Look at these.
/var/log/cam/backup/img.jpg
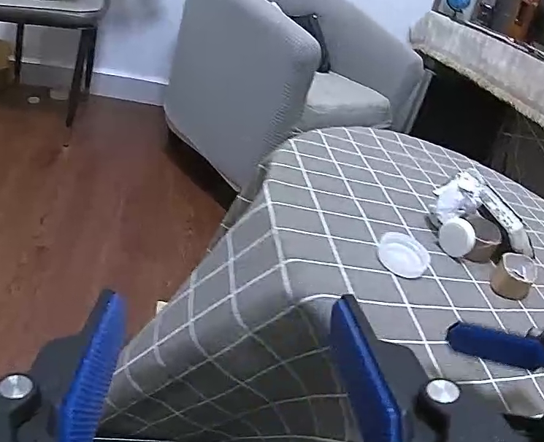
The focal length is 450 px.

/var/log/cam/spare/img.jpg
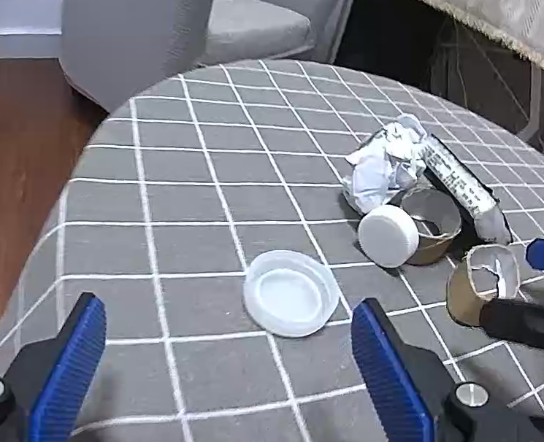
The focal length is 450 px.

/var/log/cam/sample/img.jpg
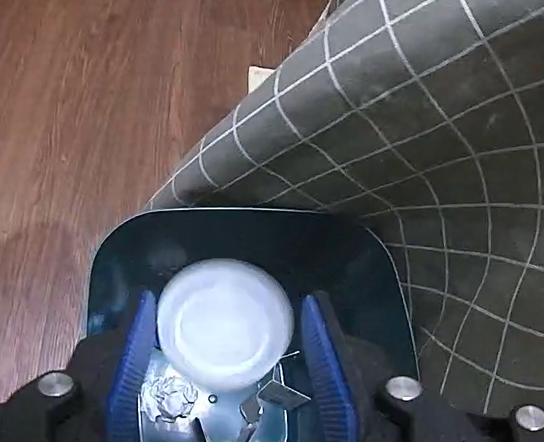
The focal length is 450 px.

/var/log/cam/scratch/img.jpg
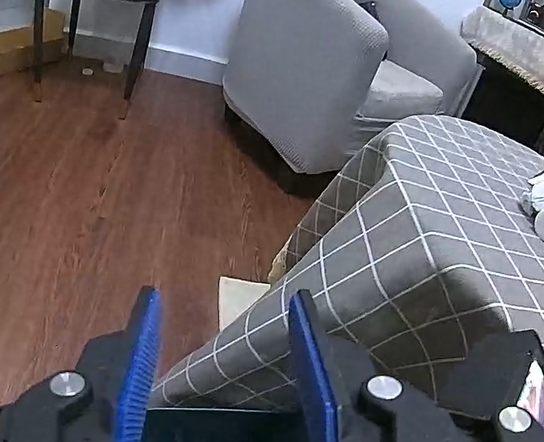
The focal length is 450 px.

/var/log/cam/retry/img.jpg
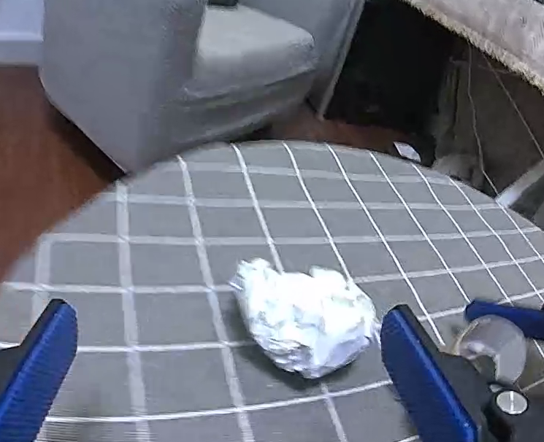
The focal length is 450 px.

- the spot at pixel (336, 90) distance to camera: 152 cm
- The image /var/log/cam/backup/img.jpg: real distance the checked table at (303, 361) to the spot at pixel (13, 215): 94 cm
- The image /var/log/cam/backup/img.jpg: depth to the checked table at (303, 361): 28 cm
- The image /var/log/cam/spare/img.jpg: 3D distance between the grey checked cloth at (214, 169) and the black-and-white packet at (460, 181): 14 cm
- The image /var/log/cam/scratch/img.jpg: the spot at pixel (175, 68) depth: 170 cm
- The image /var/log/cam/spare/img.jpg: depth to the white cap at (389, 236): 21 cm
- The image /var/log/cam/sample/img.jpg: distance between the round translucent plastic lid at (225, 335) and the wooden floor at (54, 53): 76 cm
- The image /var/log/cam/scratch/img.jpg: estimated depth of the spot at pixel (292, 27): 109 cm
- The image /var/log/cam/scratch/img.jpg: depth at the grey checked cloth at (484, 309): 26 cm
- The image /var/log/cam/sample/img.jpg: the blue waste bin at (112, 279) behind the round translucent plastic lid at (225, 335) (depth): 19 cm
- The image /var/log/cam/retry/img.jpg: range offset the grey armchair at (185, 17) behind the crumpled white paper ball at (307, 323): 51 cm
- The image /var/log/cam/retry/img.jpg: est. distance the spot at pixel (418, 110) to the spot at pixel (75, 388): 175 cm
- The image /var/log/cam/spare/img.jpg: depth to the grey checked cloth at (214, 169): 25 cm
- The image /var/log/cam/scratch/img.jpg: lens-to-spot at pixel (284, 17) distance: 110 cm
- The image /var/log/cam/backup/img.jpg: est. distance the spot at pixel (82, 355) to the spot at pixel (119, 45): 174 cm
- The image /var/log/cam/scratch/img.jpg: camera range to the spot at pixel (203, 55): 170 cm
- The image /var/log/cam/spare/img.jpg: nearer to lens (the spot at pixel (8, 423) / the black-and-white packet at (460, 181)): The spot at pixel (8, 423)
